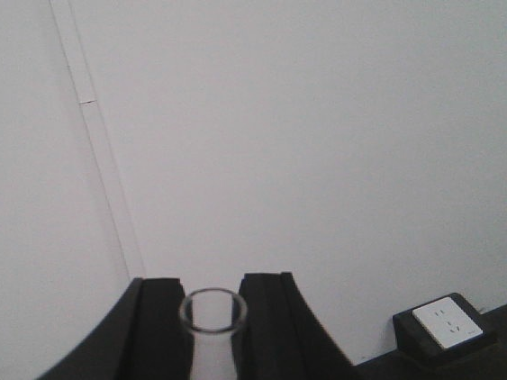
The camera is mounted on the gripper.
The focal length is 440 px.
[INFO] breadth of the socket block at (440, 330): 11.1 centimeters
